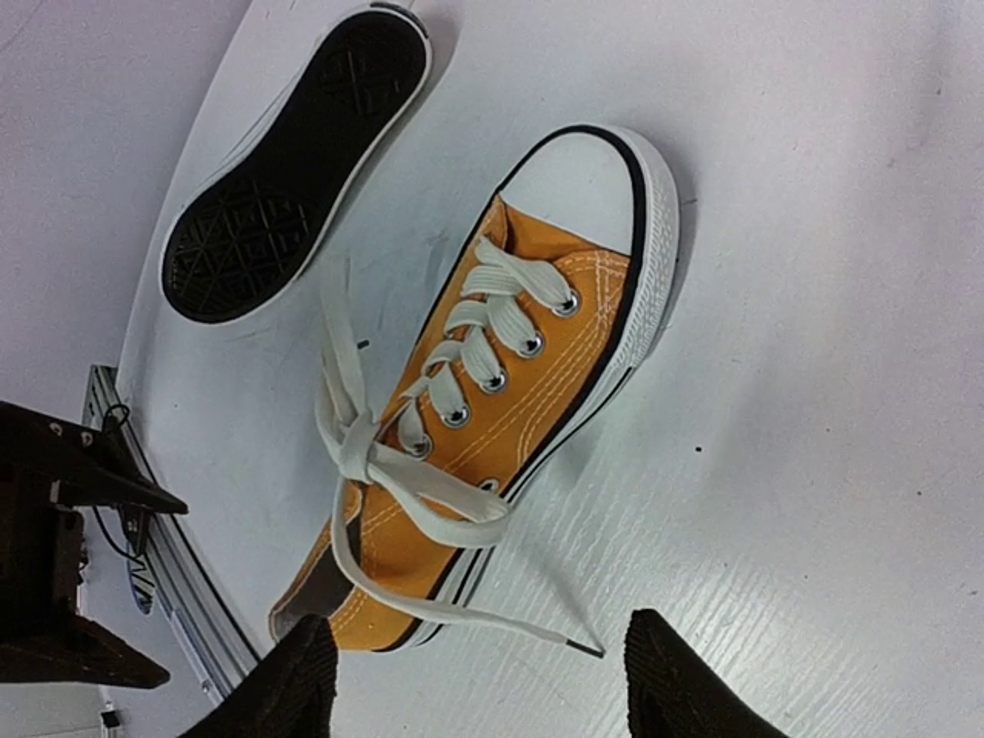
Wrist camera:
State the distance between the gripper fingertips and the knot.
A. 9 centimeters
B. 15 centimeters
A
State the distance between the gripper fingertips and the orange canvas shoe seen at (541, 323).
A. 42 centimeters
B. 10 centimeters
C. 20 centimeters
D. 5 centimeters
B
